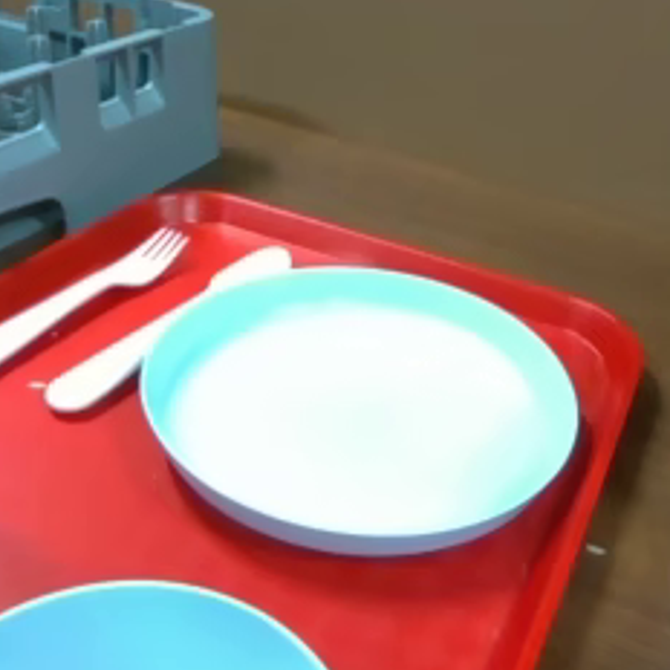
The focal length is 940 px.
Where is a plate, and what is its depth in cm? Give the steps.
Location: (362, 402)
Endpoints: (145, 411), (576, 411)
Size in pixels = 576 - 145 = 431 px
Physical size ≈ 17.9 cm
Depth = focal length * physical size / size in pixels = 940 * 17.9 / 431 = 39.0 cm
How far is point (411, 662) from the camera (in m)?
0.30
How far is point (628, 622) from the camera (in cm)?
32.5
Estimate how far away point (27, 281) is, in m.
0.47
